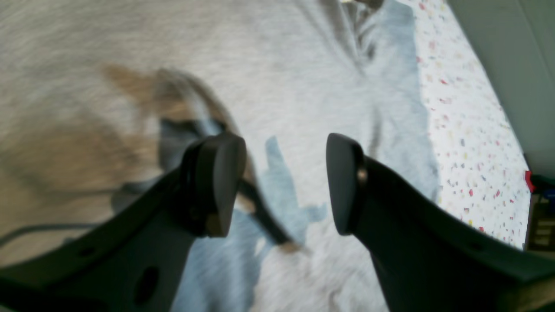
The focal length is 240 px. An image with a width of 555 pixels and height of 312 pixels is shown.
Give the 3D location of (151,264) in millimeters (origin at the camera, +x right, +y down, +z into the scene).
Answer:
(-35, 30, 66)

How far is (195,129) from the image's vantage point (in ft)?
0.60

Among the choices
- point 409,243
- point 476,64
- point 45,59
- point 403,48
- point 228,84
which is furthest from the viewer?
point 476,64

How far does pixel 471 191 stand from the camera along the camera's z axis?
41.4 centimetres

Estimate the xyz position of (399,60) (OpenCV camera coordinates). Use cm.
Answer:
(17.5, -13.8, 34.2)

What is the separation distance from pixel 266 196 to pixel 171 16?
0.16 m

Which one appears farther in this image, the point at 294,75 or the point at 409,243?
the point at 294,75

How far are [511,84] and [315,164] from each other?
0.58 meters

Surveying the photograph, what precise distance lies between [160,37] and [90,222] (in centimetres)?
13.7

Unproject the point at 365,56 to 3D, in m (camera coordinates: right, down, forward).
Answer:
(0.110, -0.127, 0.299)

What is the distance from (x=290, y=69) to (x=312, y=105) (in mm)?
42

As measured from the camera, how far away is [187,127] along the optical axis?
0.18 m

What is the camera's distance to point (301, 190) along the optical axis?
22.6 centimetres

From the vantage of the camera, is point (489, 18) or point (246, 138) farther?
point (489, 18)

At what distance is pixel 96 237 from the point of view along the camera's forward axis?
0.06m

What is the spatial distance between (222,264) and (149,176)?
0.08m

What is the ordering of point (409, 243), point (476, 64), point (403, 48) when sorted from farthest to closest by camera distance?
point (476, 64) → point (403, 48) → point (409, 243)

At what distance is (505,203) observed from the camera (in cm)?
49.0

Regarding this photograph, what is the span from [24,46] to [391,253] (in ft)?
0.72

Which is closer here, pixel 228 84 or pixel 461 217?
pixel 228 84

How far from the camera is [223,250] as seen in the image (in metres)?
0.18

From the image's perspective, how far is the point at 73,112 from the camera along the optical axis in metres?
0.15

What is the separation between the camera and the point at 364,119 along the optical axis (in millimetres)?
285
